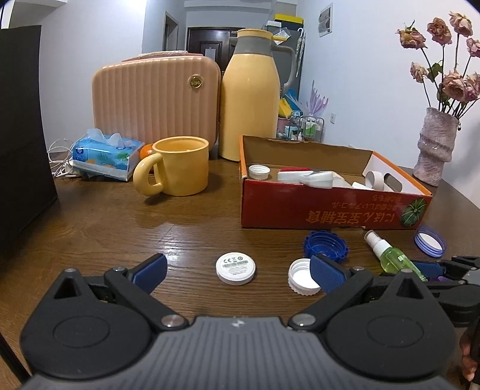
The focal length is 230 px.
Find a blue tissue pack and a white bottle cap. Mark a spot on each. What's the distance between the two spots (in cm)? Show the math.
Blue tissue pack: pixel (115, 160), depth ≈ 36.7 cm
White bottle cap: pixel (235, 268), depth ≈ 22.2 cm
Gap in the image plane ≈ 26.7 cm
Depth gap = 36.7 − 22.2 = 14.5 cm
Straight-line distance = √(gap in the image plane² + depth gap²) = √(26.7² + 14.5²) = 30.4 cm
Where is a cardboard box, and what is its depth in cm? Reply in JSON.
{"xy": [270, 203], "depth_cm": 27.6}
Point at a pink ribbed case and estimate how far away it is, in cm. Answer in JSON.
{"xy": [147, 100], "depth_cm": 42.5}
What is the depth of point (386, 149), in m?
1.064
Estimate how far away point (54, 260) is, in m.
0.203
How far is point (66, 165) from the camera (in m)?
0.382
